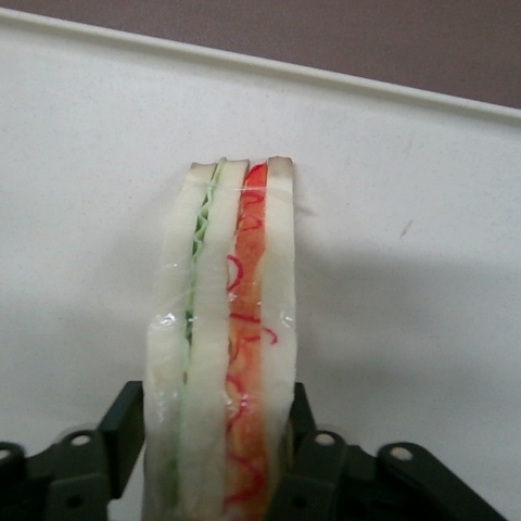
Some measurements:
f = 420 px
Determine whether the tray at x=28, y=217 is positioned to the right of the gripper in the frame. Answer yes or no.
No

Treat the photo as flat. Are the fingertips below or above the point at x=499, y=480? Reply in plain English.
The fingertips appear above the point at x=499, y=480 in the photo.

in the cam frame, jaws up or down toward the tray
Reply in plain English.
Looks like up.

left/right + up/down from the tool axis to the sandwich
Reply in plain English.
About 0.00 m right and 0.04 m up.

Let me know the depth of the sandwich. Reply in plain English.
Looks like 0.14 m.

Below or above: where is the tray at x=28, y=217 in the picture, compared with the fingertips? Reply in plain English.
The tray at x=28, y=217 appears above the fingertips in the picture.

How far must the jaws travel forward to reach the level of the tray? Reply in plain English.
0.05 m in the pointing direction.

